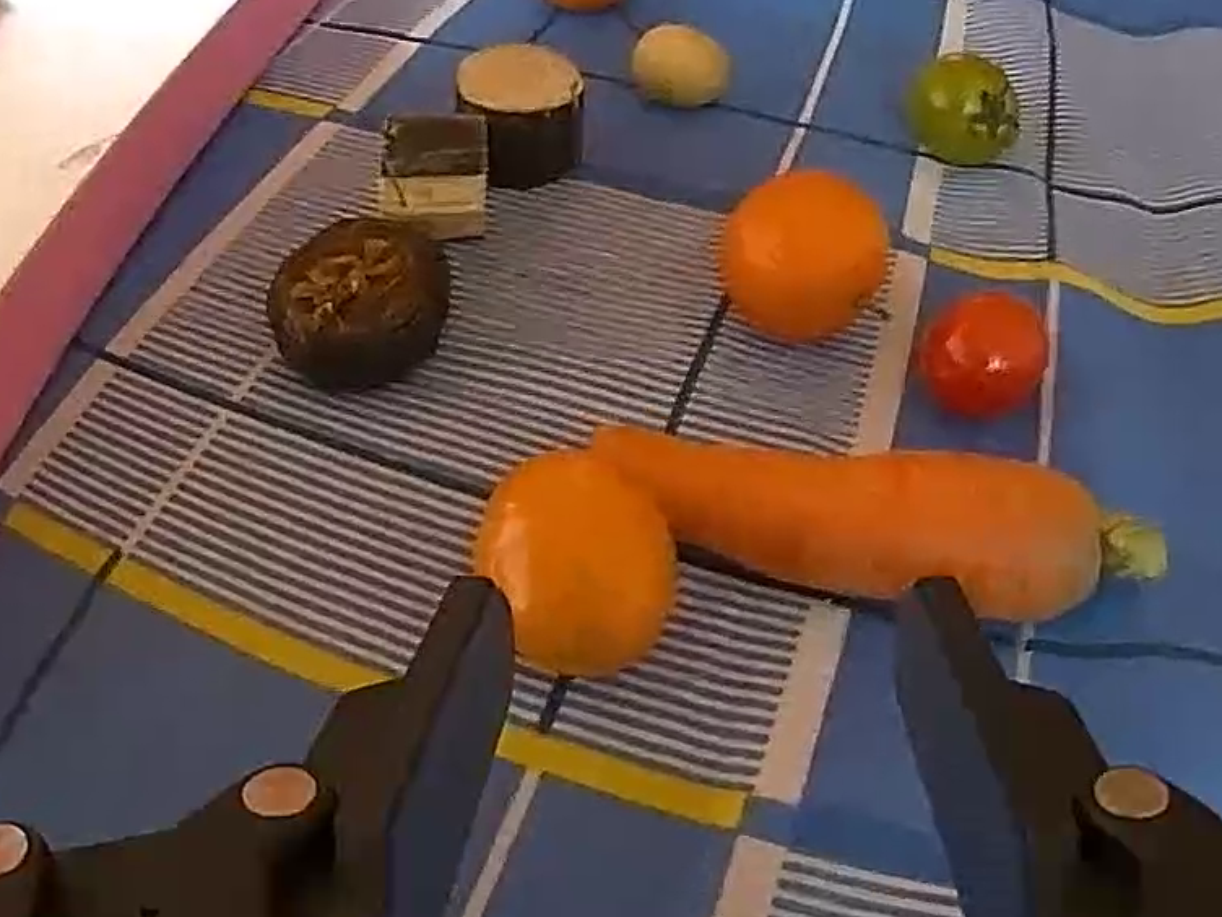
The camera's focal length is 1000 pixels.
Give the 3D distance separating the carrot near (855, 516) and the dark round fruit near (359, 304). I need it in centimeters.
11.1 centimeters
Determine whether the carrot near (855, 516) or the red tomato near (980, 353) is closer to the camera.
the carrot
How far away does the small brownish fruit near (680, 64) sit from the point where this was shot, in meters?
0.290 meters
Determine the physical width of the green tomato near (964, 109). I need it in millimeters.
34 millimeters
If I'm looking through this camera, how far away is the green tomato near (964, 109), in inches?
10.8 inches
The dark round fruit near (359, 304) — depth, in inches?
8.0 inches
